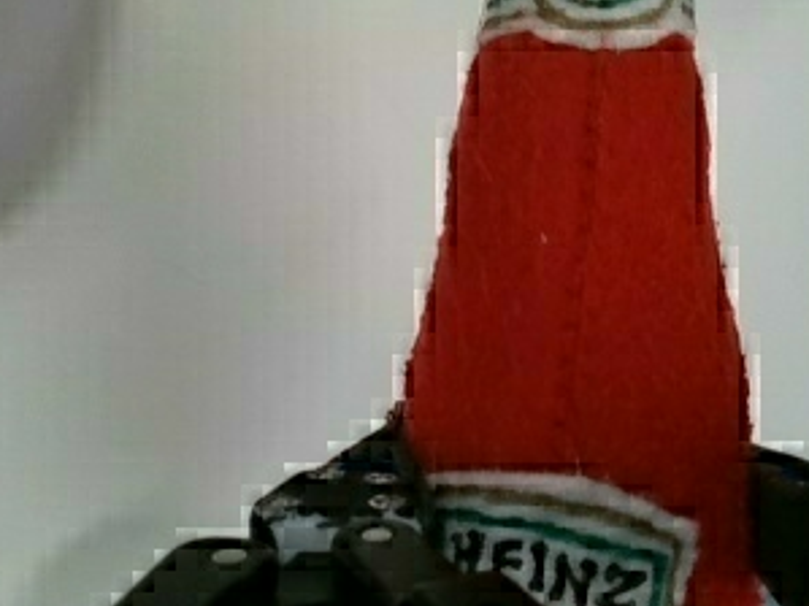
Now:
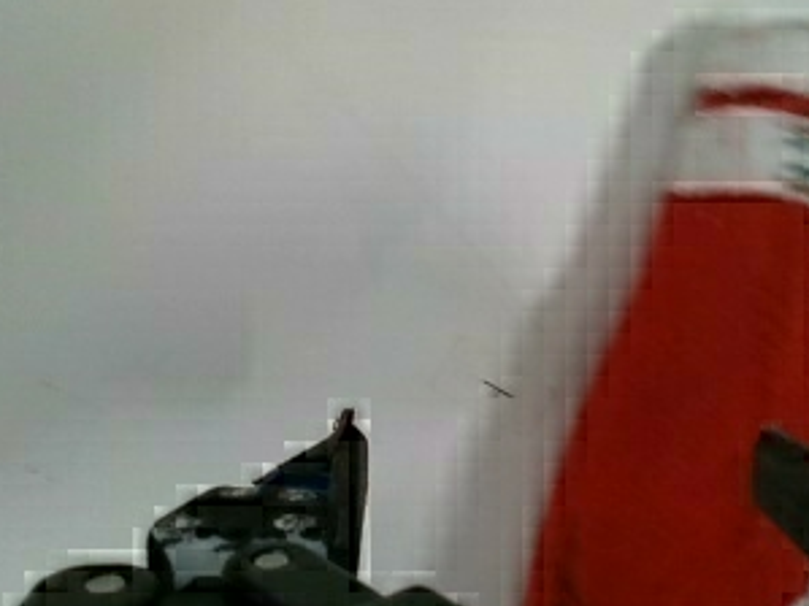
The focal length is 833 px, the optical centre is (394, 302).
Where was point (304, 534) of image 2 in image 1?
on the gripper
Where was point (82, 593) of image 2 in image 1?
on the gripper
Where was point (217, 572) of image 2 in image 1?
on the gripper
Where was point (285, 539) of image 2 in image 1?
on the gripper
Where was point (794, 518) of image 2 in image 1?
moved
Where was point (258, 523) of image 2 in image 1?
on the gripper
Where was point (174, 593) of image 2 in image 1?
on the gripper
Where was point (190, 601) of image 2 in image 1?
on the gripper
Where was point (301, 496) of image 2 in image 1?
on the gripper
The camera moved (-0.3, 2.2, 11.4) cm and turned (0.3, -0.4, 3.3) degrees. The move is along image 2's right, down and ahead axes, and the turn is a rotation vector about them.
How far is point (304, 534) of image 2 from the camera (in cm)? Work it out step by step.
Same point in image 1: it moves with the camera, so can't triangulate
Estimated depth ~ 11.2 cm
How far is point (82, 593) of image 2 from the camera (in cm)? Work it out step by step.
Same point in image 1: it moves with the camera, so can't triangulate
Estimated depth ~ 9.2 cm
